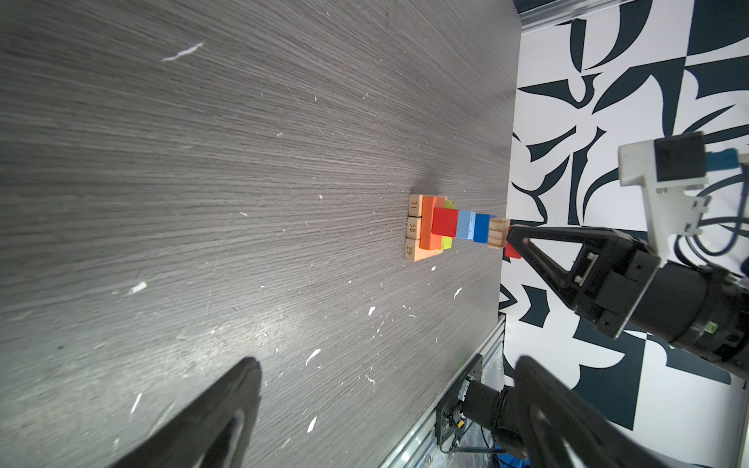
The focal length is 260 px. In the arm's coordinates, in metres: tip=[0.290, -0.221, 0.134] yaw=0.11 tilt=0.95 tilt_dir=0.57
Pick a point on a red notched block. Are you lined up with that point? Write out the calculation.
Red notched block: pixel (446, 217)
Where the gripper would land, going straight down: (235, 296)
Gap right in the image ≈ 0.207 m
Gap up in the image ≈ 0.038 m
Image right, in the arm's axes = (cos(yaw), sin(yaw)) = (cos(0.11), sin(0.11)) = (0.994, 0.110)
Image up, in the arm's axes = (-sin(yaw), cos(yaw)) = (-0.110, 0.994)
Move = gap right · image right + gap up · image up = 0.207 · (0.994, 0.110) + 0.038 · (-0.110, 0.994) = (0.202, 0.061) m
New position = tip + move = (0.290, -0.221) + (0.202, 0.061) = (0.492, -0.160) m
Length of the move = √(0.202² + 0.061²) = 0.211 m
Lined up (within 0.02 m)? 0.211 ≥ 0.02, so no
